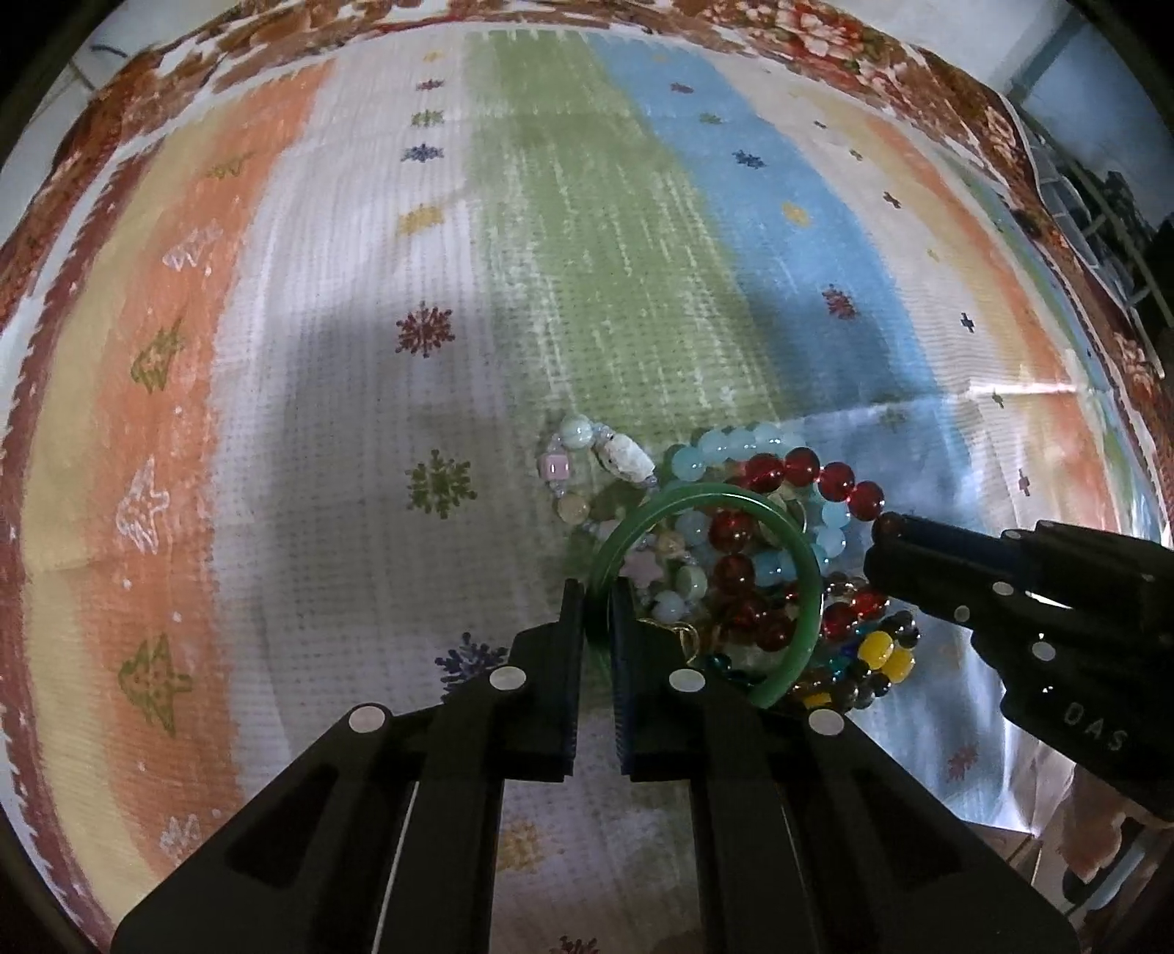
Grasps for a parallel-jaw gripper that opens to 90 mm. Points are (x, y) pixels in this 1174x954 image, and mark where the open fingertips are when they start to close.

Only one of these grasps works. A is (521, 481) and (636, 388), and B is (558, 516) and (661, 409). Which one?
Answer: B

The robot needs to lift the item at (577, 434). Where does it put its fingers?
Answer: [[587, 487], [635, 431]]

